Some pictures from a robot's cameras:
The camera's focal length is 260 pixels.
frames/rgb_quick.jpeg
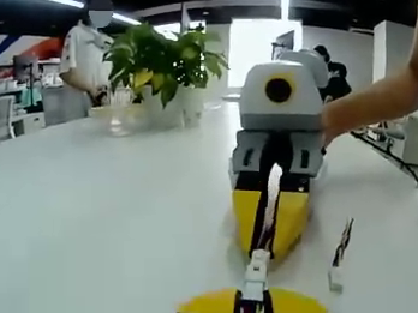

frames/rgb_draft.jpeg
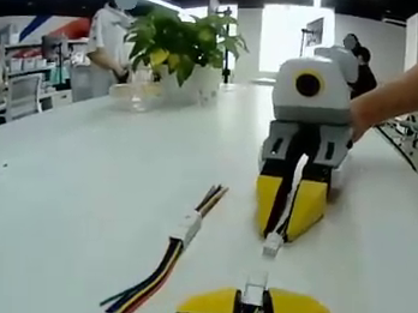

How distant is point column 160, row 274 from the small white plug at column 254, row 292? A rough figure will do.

2 inches

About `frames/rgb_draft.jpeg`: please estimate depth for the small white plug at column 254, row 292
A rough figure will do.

5 inches

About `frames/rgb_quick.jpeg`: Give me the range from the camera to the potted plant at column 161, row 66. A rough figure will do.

25 inches

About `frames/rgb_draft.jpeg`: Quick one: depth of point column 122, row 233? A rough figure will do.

7 inches

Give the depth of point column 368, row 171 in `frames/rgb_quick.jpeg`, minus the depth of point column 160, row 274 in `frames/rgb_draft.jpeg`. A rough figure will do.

8 inches

